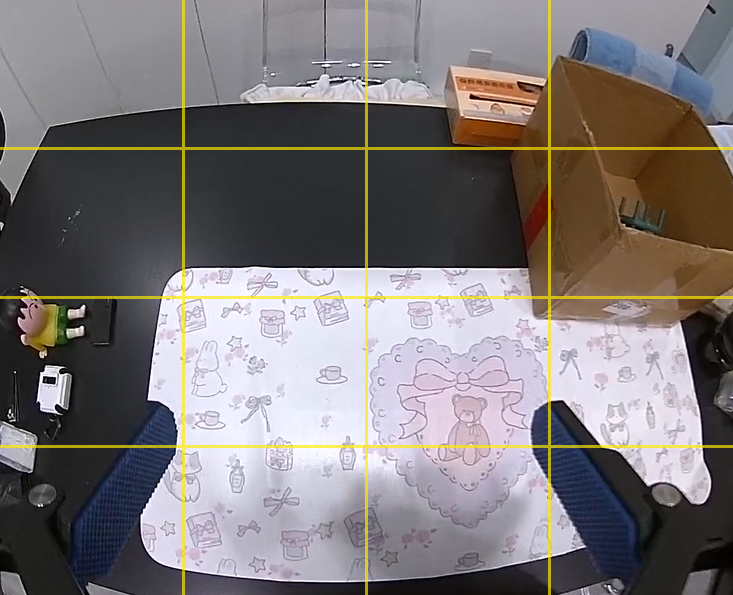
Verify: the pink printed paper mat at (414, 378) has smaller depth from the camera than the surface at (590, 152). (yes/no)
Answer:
no
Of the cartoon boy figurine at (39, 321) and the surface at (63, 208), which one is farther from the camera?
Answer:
the surface at (63, 208)
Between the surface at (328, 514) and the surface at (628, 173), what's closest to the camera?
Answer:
the surface at (328, 514)
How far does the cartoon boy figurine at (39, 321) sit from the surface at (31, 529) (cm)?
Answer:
52.6 cm
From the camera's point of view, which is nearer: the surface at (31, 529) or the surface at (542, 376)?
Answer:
the surface at (31, 529)
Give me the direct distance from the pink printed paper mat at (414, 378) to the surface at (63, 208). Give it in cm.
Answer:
62.4 cm
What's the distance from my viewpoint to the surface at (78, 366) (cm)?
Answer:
47.9 cm
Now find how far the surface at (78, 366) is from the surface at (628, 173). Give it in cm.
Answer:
94.1 cm
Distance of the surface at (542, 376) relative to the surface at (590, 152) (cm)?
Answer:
28.5 cm
